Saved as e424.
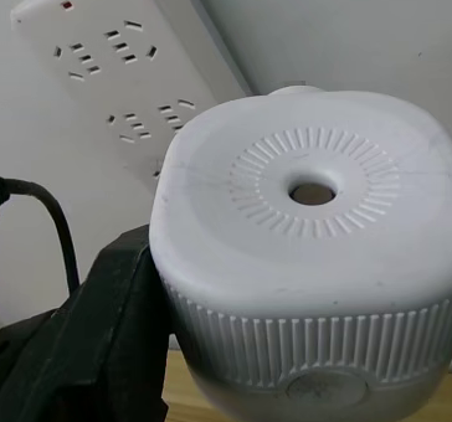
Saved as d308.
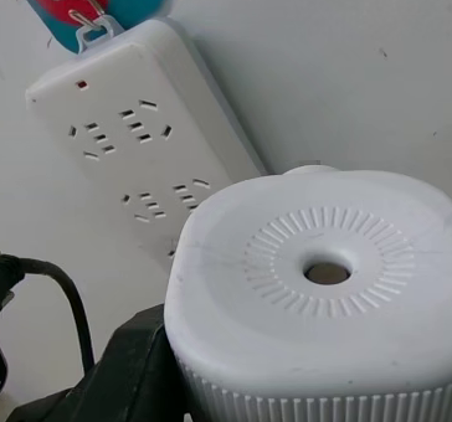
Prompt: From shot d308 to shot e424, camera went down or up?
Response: Down

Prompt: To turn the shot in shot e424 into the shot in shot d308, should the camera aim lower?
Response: No

